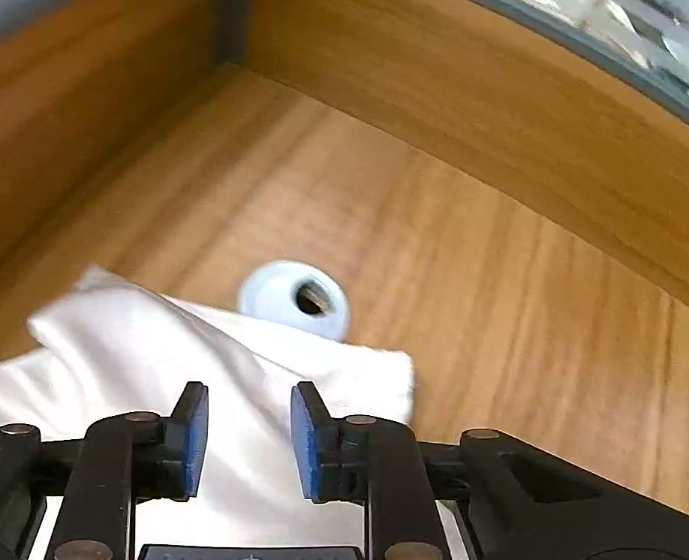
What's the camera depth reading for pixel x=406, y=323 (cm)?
31.9 centimetres.
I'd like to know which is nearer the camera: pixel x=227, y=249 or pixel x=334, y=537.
pixel x=334, y=537
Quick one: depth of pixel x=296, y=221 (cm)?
Maybe 33.9 centimetres.
